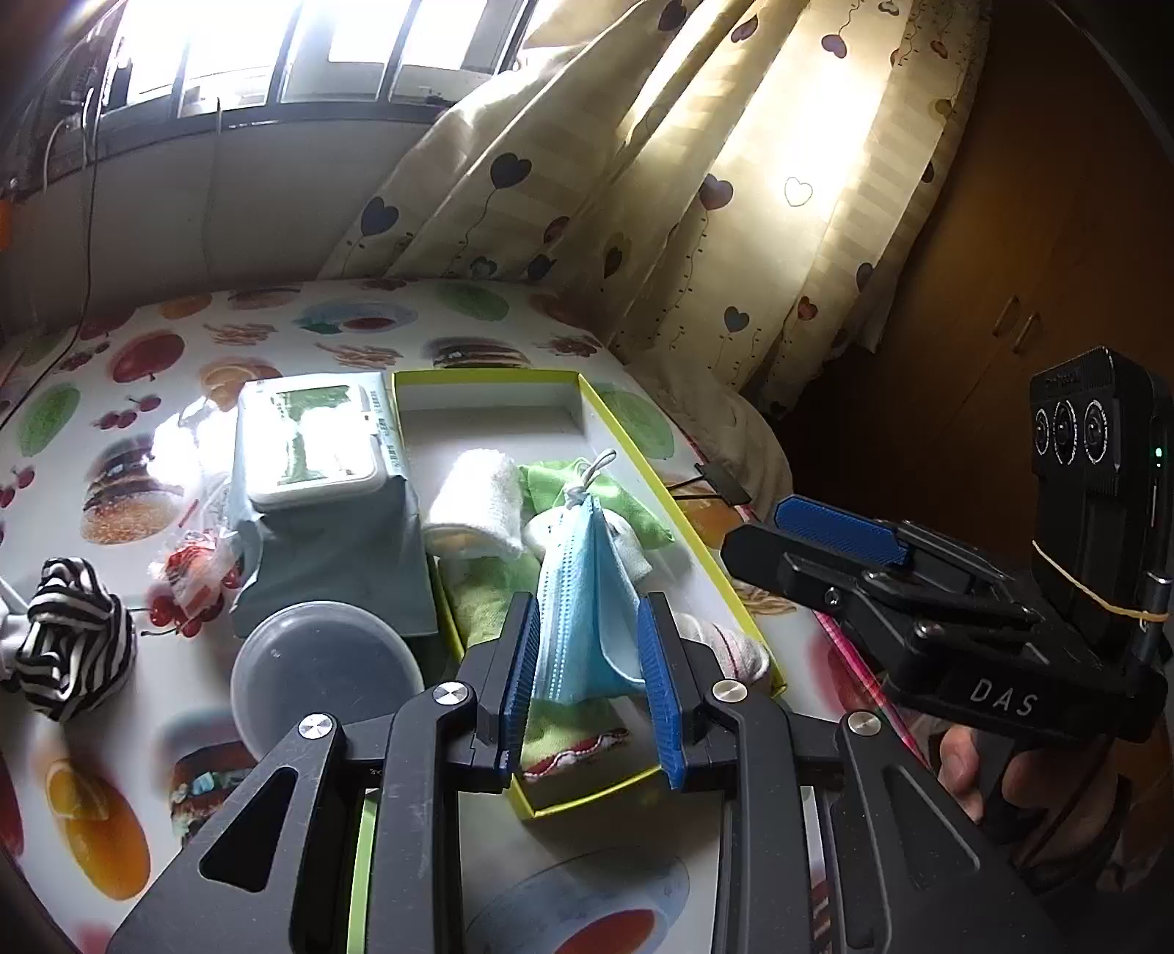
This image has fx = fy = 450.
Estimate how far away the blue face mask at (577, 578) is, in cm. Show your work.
True size ≈ 3.5 cm
Endpoints: (539, 581), (627, 575)
Size in pixels = sqrt((627 - 539)^2 + (581 - 575)^2) = 88 px
Depth = focal length * true size / size in pixels = 450 * 3.5 / 88 = 17.9 cm
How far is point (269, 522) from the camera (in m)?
0.148
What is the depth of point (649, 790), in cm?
18.3
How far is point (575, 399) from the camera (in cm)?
36.4
